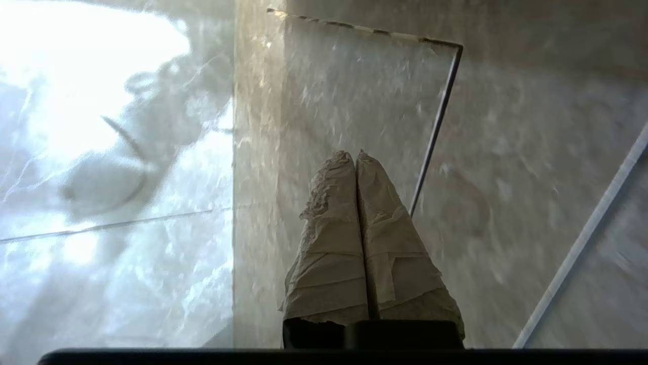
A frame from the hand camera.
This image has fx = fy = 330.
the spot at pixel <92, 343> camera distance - 24 inches
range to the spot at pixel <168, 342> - 28 inches
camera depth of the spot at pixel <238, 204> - 23 inches
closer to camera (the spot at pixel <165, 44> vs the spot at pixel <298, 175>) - the spot at pixel <298, 175>
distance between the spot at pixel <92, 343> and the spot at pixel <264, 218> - 18 inches
